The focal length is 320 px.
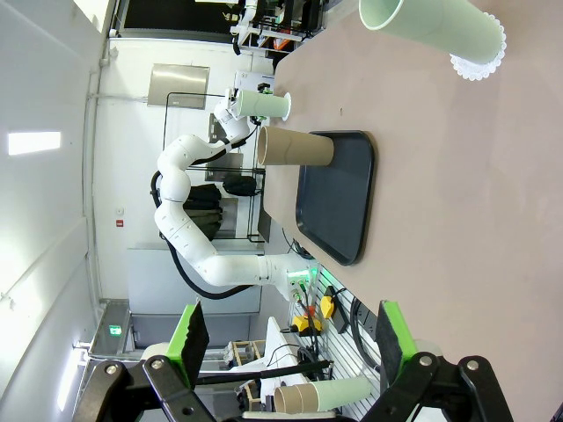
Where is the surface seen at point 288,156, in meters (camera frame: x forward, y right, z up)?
(0.656, 0.012, 0.138)

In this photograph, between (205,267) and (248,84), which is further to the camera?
(248,84)

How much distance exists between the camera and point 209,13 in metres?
3.804

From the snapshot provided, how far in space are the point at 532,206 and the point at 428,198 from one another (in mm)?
168

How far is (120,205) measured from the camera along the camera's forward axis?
4111 millimetres

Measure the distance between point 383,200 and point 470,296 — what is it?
9.13 inches

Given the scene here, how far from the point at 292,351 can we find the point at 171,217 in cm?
68.4

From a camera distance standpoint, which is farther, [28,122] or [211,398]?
[211,398]

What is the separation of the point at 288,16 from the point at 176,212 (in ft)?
7.902

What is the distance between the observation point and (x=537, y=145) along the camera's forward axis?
24.5 cm

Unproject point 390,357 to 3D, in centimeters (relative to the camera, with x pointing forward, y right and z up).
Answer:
(10.9, 4.0, -5.1)

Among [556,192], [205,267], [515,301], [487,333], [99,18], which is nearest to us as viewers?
[556,192]

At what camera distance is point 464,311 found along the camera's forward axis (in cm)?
34.2

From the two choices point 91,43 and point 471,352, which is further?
point 91,43

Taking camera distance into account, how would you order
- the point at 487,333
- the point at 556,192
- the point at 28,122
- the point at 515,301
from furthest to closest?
the point at 28,122 > the point at 487,333 > the point at 515,301 > the point at 556,192

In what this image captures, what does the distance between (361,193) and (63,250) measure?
11.532 ft

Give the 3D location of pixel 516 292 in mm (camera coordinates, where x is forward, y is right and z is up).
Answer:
(271, 250, -75)

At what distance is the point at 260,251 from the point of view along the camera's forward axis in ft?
14.818

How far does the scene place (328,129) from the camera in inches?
28.35

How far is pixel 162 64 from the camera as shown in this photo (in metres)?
3.778

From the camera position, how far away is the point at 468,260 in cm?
34.4

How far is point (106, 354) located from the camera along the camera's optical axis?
3684 millimetres

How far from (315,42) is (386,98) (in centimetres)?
41.4
